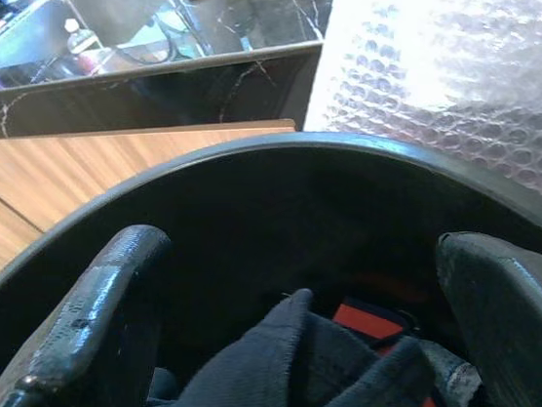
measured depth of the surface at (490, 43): 147 millimeters
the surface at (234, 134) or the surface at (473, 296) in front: the surface at (473, 296)
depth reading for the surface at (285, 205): 194 millimeters
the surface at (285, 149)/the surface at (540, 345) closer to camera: the surface at (540, 345)
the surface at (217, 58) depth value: 396 millimeters
